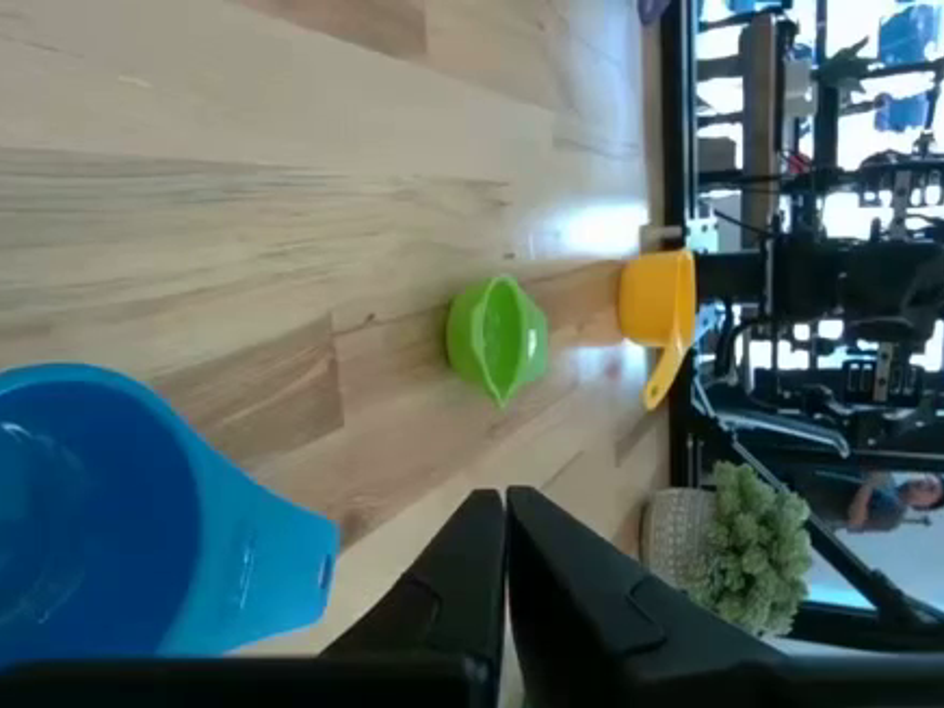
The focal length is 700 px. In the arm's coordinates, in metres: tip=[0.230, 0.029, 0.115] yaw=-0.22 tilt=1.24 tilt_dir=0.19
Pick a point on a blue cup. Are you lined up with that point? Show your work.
Blue cup: at (29, 527)
Spot straight below the gripper: (27, 495)
Error right in the picture ≈ 0.002 m
Error up in the picture ≈ -0.007 m
Picture right, in the arm's axes = (cos(yaw), sin(yaw)) = (cos(-0.22), sin(-0.22)) = (0.976, -0.218)
Picture up, in the arm's axes = (-sin(yaw), cos(yaw)) = (0.218, 0.976)
Move = error right × picture right + error up × picture up = 0.002 × (0.976, -0.218) + (-0.007) × (0.218, 0.976) = (0.000, -0.007) m
Goal = tip + move = (0.230, 0.029) + (0.000, -0.007) = (0.230, 0.022) m
Distance to move = √(0.000² + (-0.007)²) = 0.007 m
Lined up (within 0.02 m)? 0.007 < 0.02, so yes
